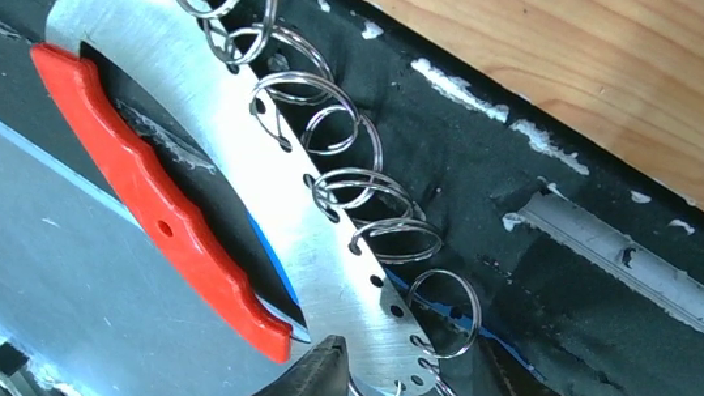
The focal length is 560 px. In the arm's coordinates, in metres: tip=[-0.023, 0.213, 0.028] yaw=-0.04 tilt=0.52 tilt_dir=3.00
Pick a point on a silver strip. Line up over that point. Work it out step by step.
Silver strip: pixel (294, 187)
Spot straight below the gripper: (397, 329)
Error right in the picture: about -0.029 m
Error up in the picture: about 0.035 m
Picture right, in the arm's axes = (cos(yaw), sin(yaw)) = (cos(-0.04), sin(-0.04)) = (0.999, -0.040)
Picture up, in the arm's axes = (-sin(yaw), cos(yaw)) = (0.040, 0.999)
Move = error right * picture right + error up * picture up = -0.029 * (0.999, -0.040) + 0.035 * (0.040, 0.999) = (-0.028, 0.036) m
New position = tip + move = (-0.023, 0.213) + (-0.028, 0.036) = (-0.051, 0.249) m
Length of the move = sqrt((-0.028)^2 + 0.036^2) = 0.046 m
Already lined up (within 0.02 m)? 0.046 >= 0.02, so no
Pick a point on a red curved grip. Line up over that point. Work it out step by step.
Red curved grip: pixel (157, 200)
Spot straight below the gripper: (397, 329)
Error right in the picture: about -0.083 m
Error up in the picture: about 0.013 m
Picture right, in the arm's axes = (cos(yaw), sin(yaw)) = (cos(-0.04), sin(-0.04)) = (0.999, -0.040)
Picture up, in the arm's axes = (-sin(yaw), cos(yaw)) = (0.040, 0.999)
Move = error right * picture right + error up * picture up = -0.083 * (0.999, -0.040) + 0.013 * (0.040, 0.999) = (-0.082, 0.016) m
New position = tip + move = (-0.023, 0.213) + (-0.082, 0.016) = (-0.105, 0.229) m
Length of the move = sqrt((-0.082)^2 + 0.016^2) = 0.084 m
Already lined up (within 0.02 m)? 0.084 >= 0.02, so no
